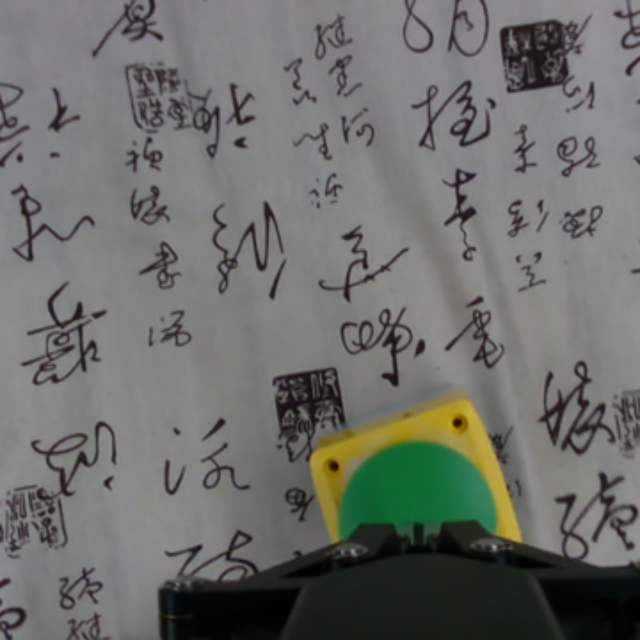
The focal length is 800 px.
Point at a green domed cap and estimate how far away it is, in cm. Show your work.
Position in the image: (415, 486)
Opposite edges: (345, 491), (488, 486)
Apparent span = √((488 - 345)² + (491 - 486)²) = 143 px
Actual span ≈ 5.3 cm
Distance from the camera = focal length · actual span / apparent span = 800 · 5.3 / 143 = 29.7 cm
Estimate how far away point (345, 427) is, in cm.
38.3
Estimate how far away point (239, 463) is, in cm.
38.2
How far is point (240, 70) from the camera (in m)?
0.376
